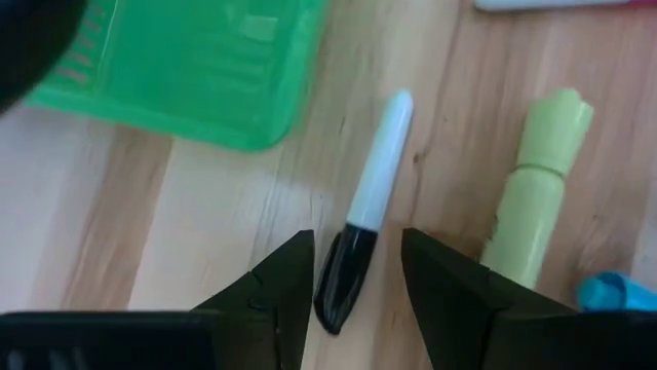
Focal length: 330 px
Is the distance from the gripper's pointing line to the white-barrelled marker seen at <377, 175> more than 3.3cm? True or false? false
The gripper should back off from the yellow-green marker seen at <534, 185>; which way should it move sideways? left
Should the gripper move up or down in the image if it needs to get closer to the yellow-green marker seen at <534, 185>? up
